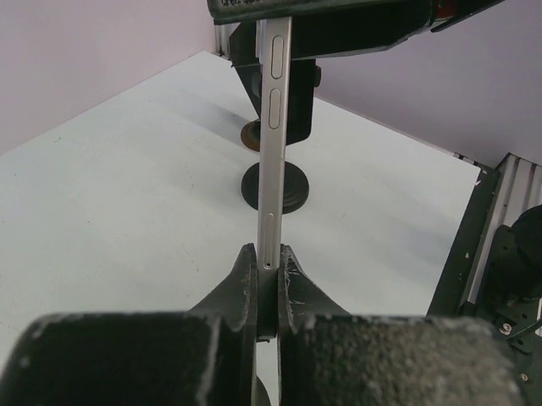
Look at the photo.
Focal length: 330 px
> Camera distance of the phone @ <275, 127>?
Options: 38 mm | 74 mm | 53 mm | 104 mm
104 mm
> If I'm looking through this camera, how far away is the point at <91, 203>?
Options: 244 mm | 117 mm | 509 mm
509 mm
> Compared with the point at <145, 119>, is the point at <415, 381> farther from the camera?
Options: No | Yes
No
> What's the camera's distance to the point at <207, 225>?
Options: 1431 mm | 710 mm | 501 mm | 1008 mm
501 mm
> The point at <18, 162>: more than 1000 mm from the lens or not?
Options: Yes | No
No
> Need the farther of the point at <318, 250> and the point at <114, 147> from the camera.
Options: the point at <318, 250> | the point at <114, 147>
the point at <114, 147>
